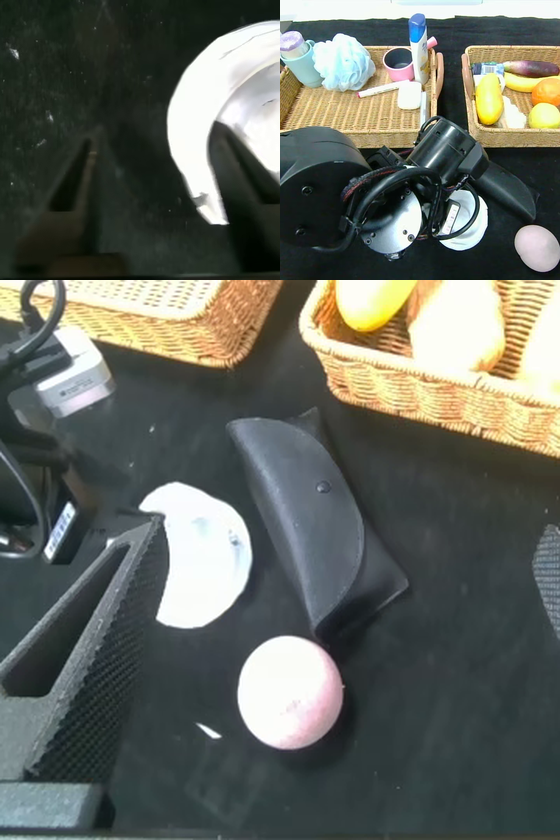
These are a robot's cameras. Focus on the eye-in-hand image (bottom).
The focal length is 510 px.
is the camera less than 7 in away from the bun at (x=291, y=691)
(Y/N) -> N.
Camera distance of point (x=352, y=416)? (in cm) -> 38.7
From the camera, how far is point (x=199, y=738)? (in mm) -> 362
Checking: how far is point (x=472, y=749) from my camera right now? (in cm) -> 29.2
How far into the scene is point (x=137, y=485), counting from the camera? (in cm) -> 45.1
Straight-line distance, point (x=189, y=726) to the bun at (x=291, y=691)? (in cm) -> 10.6
